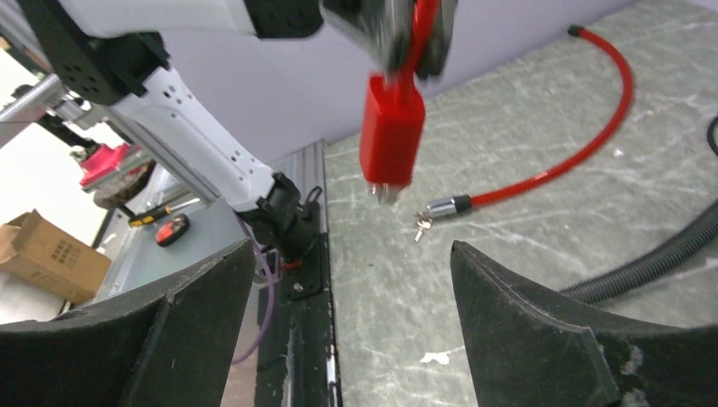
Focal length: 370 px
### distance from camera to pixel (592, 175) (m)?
Approximately 0.482 meters.

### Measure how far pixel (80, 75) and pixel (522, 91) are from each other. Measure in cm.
63.5 centimeters

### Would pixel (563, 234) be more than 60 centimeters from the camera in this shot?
Nope.

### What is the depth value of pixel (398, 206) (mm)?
Looks like 599 millimeters.

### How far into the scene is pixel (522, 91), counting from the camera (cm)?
Approximately 65.0 centimeters.

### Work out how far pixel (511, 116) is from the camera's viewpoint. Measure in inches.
Its depth is about 24.4 inches.

